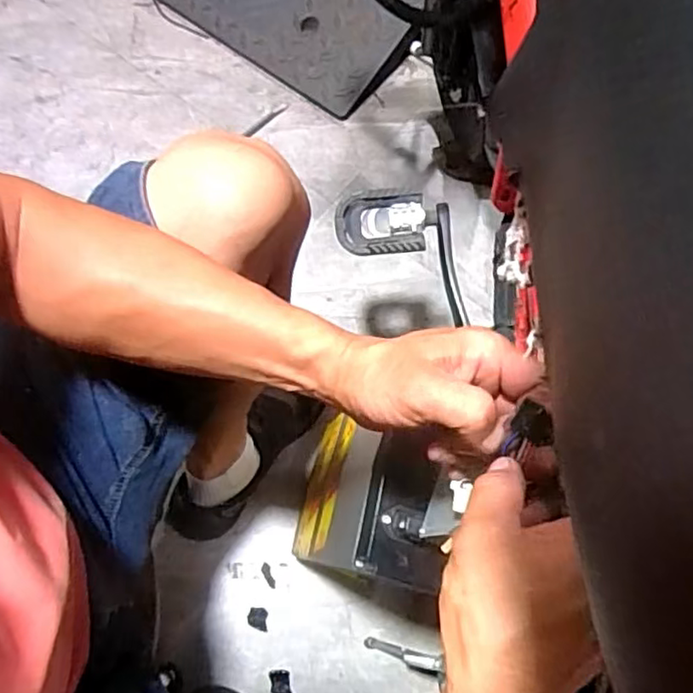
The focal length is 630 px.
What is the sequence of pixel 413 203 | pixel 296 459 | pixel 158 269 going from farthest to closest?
pixel 296 459 → pixel 413 203 → pixel 158 269

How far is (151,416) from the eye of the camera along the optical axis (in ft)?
1.63

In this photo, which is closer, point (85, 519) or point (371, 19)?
point (85, 519)

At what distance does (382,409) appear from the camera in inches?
13.95

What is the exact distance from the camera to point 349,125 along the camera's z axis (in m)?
1.03

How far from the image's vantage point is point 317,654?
768 mm

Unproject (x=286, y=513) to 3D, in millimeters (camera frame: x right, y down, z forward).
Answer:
(-79, 219, 820)

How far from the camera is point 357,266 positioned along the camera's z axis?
3.132 ft

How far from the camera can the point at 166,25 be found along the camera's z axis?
1.07 m

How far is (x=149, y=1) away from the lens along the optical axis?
3.511 feet

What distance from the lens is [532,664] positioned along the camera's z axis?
26.2 cm

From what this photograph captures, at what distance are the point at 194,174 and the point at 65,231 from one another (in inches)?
4.07

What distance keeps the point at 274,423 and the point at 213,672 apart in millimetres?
307

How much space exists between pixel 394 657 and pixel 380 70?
2.812 feet

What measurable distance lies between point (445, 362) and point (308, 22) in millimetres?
869

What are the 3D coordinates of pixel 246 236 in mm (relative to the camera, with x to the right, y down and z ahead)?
(-71, -78, 442)

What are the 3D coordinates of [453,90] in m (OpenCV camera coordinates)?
(0.145, -0.348, 0.854)

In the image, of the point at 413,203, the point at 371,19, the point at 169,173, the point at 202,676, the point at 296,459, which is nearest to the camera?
the point at 169,173

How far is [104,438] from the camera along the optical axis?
494 mm

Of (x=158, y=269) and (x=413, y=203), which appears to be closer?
(x=158, y=269)

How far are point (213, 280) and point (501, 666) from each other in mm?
266

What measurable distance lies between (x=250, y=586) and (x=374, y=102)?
29.96 inches

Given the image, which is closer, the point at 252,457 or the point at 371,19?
the point at 252,457
